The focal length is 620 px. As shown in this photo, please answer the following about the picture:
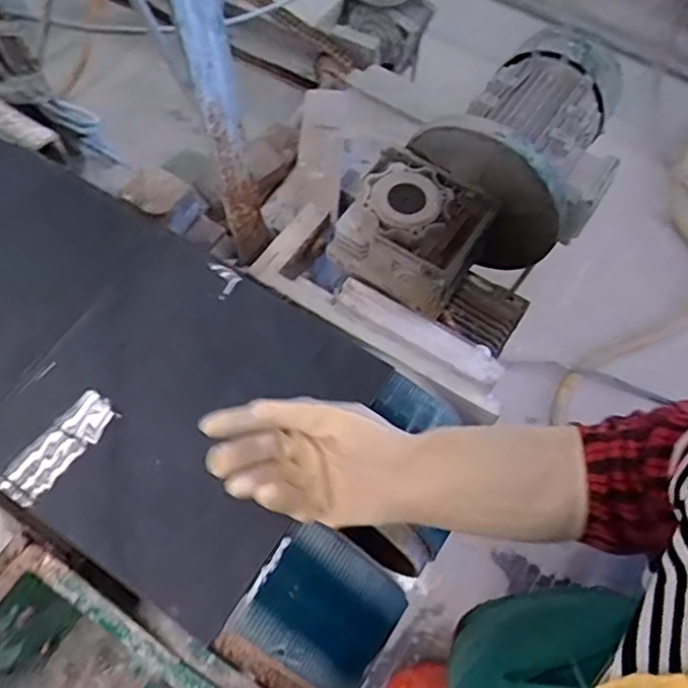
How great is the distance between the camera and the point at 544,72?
2.447 feet

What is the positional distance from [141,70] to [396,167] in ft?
3.29

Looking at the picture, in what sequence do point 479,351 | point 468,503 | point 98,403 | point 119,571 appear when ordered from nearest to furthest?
point 468,503 → point 119,571 → point 98,403 → point 479,351

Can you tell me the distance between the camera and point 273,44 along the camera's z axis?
5.784 ft

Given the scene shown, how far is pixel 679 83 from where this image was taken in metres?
2.20

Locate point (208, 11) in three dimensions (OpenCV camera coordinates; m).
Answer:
(-0.104, -0.256, 0.477)

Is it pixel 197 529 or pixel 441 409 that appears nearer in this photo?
pixel 197 529

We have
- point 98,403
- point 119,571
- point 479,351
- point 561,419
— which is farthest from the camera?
point 561,419

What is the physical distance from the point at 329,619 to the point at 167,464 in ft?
0.68

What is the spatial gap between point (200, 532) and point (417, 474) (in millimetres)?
238

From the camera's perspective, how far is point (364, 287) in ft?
2.33

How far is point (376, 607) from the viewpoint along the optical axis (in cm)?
58.8

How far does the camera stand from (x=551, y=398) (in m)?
1.50

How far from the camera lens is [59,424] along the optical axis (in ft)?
1.91

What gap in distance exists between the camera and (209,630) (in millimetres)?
524

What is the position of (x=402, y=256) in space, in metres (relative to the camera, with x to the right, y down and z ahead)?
(0.059, -0.088, 0.623)

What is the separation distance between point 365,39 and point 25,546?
140.2 centimetres

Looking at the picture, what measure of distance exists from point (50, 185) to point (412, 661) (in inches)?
41.50

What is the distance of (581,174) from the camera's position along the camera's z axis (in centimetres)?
69.0

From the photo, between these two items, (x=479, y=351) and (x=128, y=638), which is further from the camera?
(x=479, y=351)

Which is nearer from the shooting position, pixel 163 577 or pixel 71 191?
pixel 163 577

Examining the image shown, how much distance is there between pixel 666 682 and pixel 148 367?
51.0 cm

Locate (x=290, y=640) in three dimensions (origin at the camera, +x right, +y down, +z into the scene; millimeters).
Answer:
(-47, 261, 544)
